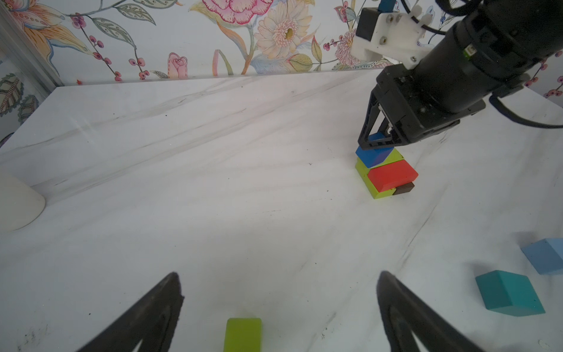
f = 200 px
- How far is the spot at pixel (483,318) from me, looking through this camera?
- ~21.2 cm
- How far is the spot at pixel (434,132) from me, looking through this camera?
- ~18.7 cm
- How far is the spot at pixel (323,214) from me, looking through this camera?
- ~27.4 cm
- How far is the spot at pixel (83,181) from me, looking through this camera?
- ~28.7 cm
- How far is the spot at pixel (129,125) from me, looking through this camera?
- ~36.1 cm
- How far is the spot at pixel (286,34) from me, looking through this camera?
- ~48.2 cm
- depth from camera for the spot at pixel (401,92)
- ~17.6 cm
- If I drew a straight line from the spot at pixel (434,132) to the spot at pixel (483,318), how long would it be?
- ~18.9 cm
